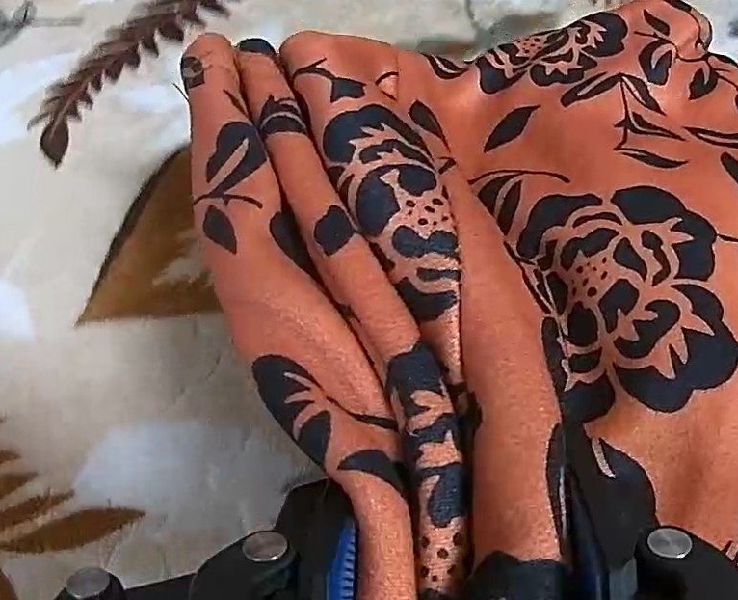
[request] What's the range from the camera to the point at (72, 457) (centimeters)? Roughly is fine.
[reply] 17 cm
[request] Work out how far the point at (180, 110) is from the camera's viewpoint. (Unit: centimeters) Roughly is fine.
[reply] 26 cm
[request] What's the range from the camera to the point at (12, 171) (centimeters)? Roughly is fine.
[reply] 23 cm
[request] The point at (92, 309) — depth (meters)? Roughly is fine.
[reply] 0.20 m
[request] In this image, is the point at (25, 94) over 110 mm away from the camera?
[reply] yes
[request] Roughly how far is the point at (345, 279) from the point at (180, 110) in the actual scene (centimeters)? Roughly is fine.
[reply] 19 cm
